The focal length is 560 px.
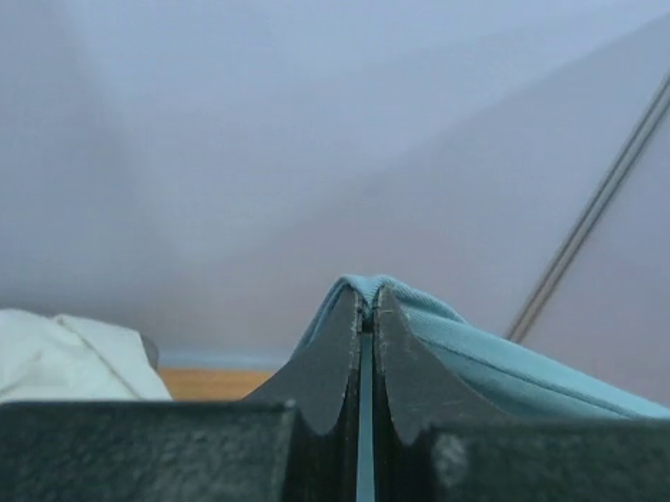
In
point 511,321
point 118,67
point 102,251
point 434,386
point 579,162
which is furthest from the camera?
point 511,321

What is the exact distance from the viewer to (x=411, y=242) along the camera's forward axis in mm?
1024

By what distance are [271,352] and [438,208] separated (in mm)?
416

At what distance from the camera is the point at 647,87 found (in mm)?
975

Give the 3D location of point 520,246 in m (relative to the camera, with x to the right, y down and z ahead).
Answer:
(0.378, -0.009, 1.116)

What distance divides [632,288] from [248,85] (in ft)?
2.56

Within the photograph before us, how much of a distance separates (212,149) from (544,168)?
23.75 inches

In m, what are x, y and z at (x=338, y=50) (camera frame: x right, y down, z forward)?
(0.005, -0.285, 0.781)

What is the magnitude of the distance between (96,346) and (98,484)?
831 millimetres

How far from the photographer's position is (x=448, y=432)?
0.03 metres

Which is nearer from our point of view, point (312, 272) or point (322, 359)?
point (322, 359)

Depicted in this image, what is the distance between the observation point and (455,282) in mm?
1120

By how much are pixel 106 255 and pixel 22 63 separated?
297 mm

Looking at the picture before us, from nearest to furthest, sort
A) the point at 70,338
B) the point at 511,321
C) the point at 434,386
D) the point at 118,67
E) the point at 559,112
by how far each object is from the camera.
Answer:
1. the point at 434,386
2. the point at 118,67
3. the point at 70,338
4. the point at 559,112
5. the point at 511,321

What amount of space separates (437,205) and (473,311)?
12.12 inches

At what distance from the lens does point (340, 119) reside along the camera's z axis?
84.3 centimetres

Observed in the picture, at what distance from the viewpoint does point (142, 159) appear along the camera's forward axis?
0.79 metres

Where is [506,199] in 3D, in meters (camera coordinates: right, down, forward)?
(0.323, -0.097, 1.032)

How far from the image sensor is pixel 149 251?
34.59 inches

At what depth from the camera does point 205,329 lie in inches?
39.42

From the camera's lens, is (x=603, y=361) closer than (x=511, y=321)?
Yes

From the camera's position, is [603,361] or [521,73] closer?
[521,73]

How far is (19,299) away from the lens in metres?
0.86
